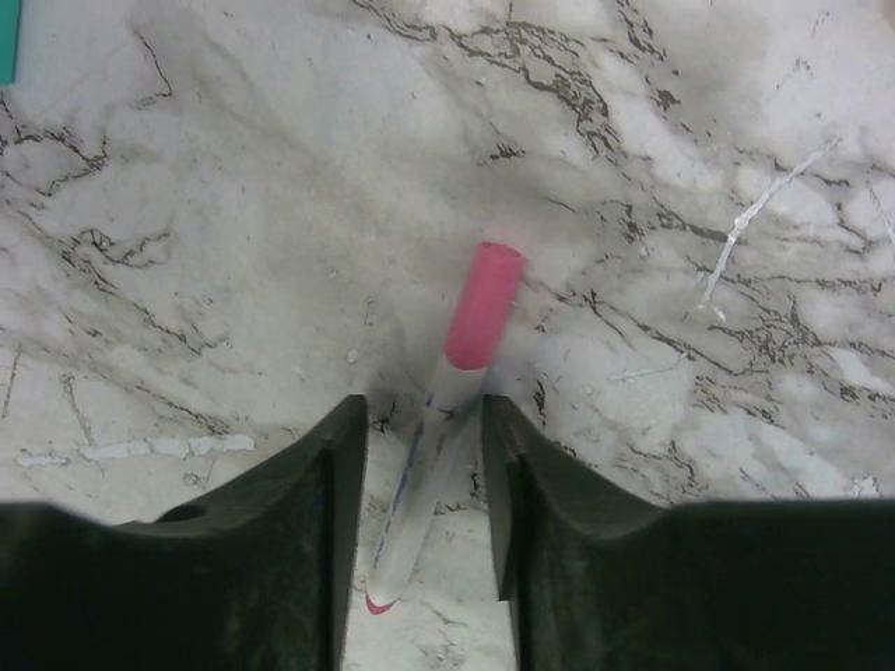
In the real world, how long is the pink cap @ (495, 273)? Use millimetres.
Roughly 34 millimetres at its longest.
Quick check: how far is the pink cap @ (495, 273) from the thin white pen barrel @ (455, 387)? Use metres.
Around 0.035 metres.
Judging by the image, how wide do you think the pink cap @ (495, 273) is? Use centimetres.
Around 1.3 centimetres across.
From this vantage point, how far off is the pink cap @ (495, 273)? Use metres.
The depth is 0.133 metres.
